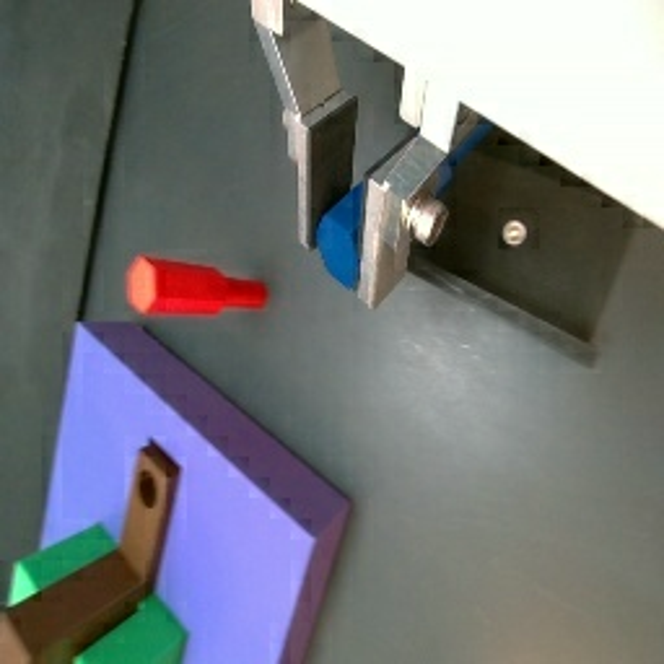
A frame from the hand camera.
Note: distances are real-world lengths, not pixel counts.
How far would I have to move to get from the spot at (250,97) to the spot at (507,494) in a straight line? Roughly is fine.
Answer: About 264 millimetres.
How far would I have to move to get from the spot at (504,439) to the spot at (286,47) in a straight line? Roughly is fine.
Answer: About 187 millimetres.
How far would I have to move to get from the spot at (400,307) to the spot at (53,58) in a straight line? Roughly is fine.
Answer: About 332 millimetres.
